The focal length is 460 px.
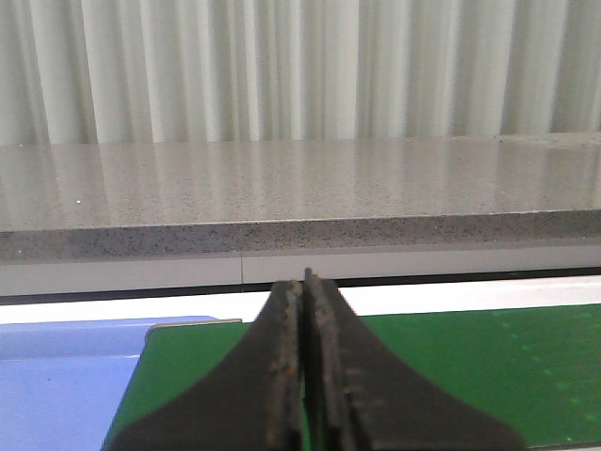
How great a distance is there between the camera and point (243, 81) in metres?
1.035

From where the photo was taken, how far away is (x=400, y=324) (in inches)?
15.24

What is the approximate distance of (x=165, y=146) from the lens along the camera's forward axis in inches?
40.73

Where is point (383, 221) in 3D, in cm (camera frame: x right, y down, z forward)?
(10.1, 1.8, 56.9)

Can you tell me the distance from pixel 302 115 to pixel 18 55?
2.072 ft

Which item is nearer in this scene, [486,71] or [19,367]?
[19,367]

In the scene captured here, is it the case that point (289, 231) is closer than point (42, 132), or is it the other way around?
point (289, 231)

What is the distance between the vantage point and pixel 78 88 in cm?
105.3

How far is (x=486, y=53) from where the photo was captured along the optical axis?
1025 millimetres

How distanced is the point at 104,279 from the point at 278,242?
0.220 m

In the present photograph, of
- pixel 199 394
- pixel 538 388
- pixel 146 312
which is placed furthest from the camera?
pixel 146 312

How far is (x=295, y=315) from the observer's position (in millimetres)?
92

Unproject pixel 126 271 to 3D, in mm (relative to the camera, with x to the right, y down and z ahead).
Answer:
(-216, 79, 574)

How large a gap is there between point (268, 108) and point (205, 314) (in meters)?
0.623

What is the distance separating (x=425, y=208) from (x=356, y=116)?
49.5cm

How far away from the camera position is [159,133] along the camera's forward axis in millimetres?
1054

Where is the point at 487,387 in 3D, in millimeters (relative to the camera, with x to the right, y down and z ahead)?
(126, 122, 315)

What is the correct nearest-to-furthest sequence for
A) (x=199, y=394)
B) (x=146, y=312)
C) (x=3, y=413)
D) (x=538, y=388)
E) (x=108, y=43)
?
(x=199, y=394) → (x=538, y=388) → (x=3, y=413) → (x=146, y=312) → (x=108, y=43)

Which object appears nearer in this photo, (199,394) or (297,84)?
(199,394)

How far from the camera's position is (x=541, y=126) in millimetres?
1080

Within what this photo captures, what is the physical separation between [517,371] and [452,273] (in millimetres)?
280

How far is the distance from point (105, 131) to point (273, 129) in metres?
0.381

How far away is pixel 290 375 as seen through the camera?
0.071m
